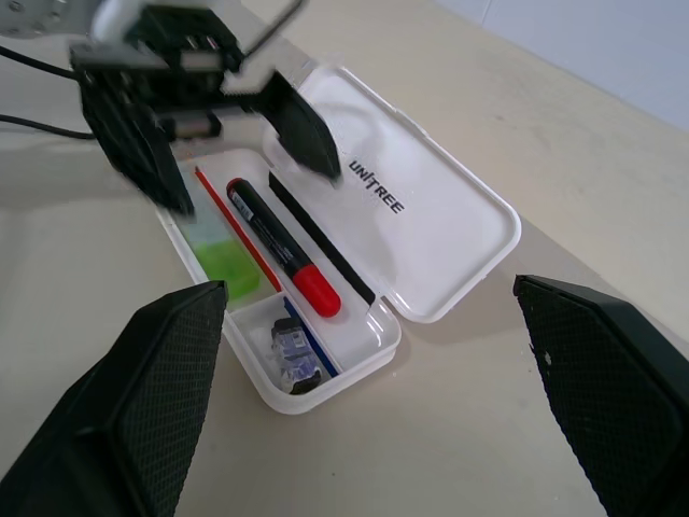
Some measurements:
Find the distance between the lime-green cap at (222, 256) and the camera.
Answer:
Approximately 258 millimetres
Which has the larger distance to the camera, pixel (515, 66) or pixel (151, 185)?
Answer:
Pixel (515, 66)
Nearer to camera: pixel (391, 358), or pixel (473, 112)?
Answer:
Pixel (391, 358)
